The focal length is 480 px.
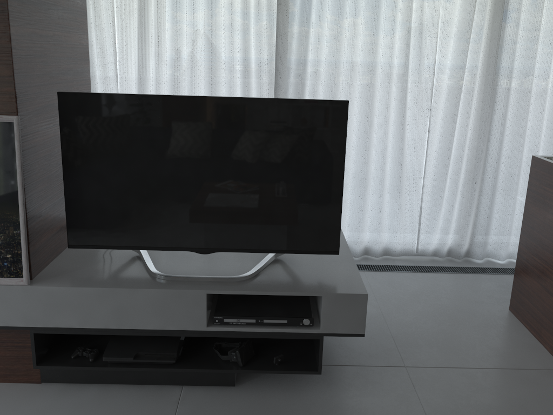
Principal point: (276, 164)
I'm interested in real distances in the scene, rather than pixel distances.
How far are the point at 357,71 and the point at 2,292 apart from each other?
8.14 ft

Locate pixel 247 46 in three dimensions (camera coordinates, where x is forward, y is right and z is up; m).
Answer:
(3.24, -0.20, 0.80)

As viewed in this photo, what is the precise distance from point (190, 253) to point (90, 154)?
678 millimetres

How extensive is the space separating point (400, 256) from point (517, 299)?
96cm

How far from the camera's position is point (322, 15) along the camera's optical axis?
3.22 m

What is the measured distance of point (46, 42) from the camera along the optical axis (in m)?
2.10

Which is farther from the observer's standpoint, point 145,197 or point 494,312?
point 494,312

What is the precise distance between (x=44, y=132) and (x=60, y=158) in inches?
7.8

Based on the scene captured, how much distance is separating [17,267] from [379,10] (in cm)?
259

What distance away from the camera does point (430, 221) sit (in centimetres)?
355

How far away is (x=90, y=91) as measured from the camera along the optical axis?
2.63 metres

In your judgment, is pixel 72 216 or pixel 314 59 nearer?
pixel 72 216

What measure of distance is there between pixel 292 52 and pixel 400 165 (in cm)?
111

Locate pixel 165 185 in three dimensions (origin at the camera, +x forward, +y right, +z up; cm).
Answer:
(210, -49, -9)

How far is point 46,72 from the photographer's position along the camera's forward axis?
211 centimetres

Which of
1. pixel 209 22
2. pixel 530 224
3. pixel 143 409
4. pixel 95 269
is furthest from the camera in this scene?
pixel 209 22

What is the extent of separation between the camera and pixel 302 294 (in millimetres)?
1997

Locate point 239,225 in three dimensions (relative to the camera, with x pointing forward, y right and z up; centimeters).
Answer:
(214, -17, -27)

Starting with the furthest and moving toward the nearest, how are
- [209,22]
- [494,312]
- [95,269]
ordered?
1. [209,22]
2. [494,312]
3. [95,269]

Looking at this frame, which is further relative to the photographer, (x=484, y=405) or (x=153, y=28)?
(x=153, y=28)

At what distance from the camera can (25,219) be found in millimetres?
1939

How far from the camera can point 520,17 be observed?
328cm

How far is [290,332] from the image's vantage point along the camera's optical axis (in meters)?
2.03
